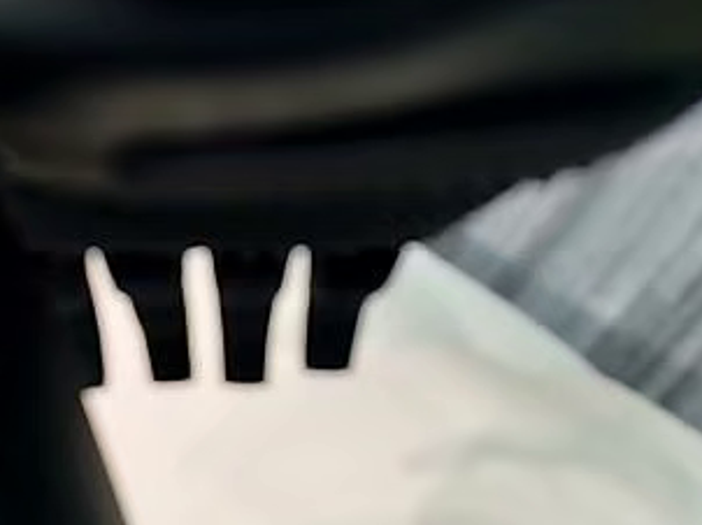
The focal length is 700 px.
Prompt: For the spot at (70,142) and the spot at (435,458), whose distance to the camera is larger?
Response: The spot at (435,458)

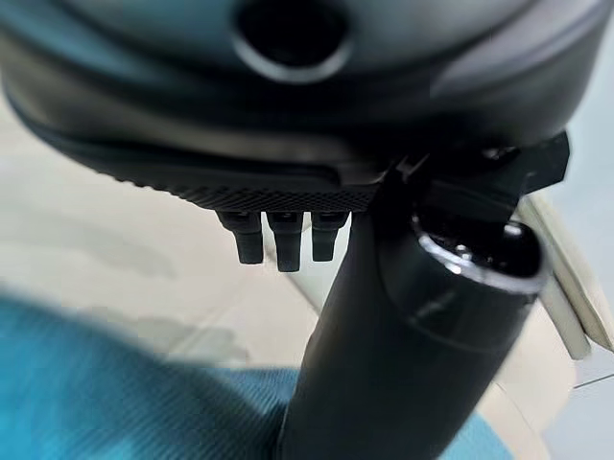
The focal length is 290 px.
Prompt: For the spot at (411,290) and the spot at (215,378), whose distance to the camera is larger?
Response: The spot at (215,378)

